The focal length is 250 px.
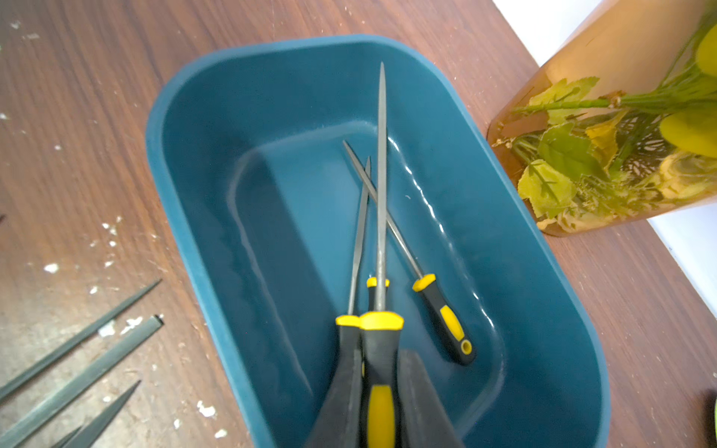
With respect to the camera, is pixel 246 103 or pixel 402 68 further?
pixel 402 68

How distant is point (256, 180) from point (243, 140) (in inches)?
1.01

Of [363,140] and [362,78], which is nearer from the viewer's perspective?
[362,78]

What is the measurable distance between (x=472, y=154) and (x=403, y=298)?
10.3 cm

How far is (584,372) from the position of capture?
0.460 feet

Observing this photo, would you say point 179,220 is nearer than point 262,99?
Yes

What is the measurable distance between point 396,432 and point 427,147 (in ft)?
0.542

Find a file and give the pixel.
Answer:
(381, 185)

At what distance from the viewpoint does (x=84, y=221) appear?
0.142m

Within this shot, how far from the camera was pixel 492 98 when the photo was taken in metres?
0.305

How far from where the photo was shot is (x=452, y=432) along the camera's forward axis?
2.42 inches

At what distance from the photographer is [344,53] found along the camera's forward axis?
0.496 ft

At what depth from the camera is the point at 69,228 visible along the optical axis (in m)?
0.139

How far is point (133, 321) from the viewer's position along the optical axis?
5.30 inches

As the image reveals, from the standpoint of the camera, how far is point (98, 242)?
0.141 m

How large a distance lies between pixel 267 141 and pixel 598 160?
0.232 meters

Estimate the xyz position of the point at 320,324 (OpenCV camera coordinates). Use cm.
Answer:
(-2.7, 6.0, 16.2)

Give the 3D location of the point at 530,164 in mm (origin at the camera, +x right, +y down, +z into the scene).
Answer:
(143, -48, 217)
